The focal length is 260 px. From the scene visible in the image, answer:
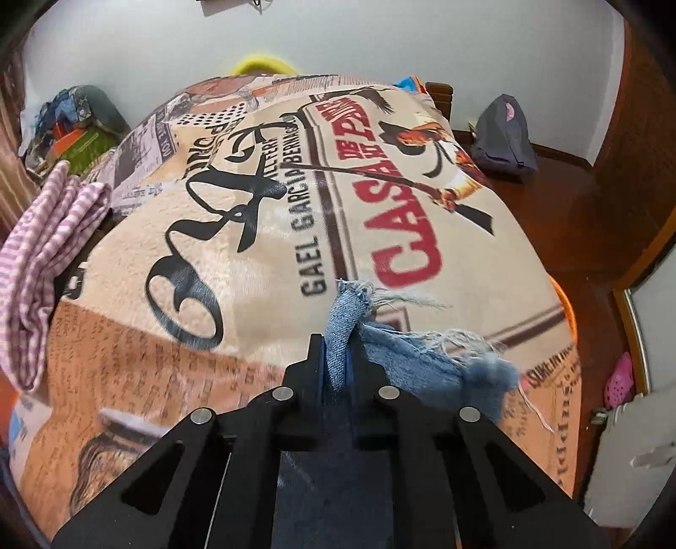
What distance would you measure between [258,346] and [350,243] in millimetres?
77

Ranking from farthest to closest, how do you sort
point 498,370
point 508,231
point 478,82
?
point 478,82
point 508,231
point 498,370

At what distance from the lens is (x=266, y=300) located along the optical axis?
0.137 m

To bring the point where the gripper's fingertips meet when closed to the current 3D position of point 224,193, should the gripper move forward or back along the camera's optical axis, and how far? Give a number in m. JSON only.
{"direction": "forward", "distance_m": 0.040}

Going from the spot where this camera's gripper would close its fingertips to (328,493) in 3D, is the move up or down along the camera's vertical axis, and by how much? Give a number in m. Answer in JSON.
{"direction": "down", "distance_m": 0.056}

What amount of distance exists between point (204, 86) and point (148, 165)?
0.257 meters

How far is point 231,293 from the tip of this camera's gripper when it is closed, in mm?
63

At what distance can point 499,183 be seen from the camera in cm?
96.7

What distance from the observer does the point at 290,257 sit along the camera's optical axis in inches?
5.76

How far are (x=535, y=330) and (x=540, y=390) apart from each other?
0.039 meters

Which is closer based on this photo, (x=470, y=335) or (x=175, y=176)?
(x=470, y=335)

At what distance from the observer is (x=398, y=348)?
0.382 feet

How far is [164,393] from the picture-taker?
11.3 centimetres

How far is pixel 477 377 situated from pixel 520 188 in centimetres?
128.1

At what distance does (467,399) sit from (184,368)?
0.147 metres

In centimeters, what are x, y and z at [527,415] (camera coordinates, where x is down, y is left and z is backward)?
(8.0, -11.6, -10.3)

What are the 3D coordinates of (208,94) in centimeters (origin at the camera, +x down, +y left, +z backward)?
(-36.5, 23.9, -37.8)

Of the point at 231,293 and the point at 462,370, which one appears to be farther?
the point at 231,293

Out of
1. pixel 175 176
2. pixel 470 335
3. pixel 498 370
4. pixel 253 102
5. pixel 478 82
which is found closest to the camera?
pixel 498 370

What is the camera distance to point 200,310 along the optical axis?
0.133 metres

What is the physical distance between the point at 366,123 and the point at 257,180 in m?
0.123

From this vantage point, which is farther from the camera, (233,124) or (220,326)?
(233,124)

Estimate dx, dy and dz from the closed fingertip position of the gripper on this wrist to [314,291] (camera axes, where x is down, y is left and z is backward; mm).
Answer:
(-30, 9, -10)

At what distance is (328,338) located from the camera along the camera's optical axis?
11.4 centimetres

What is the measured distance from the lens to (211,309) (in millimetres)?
134

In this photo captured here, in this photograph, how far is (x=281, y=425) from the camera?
0.222 feet

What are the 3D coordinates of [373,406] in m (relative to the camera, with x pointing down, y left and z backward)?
(0.040, -0.014, -0.074)
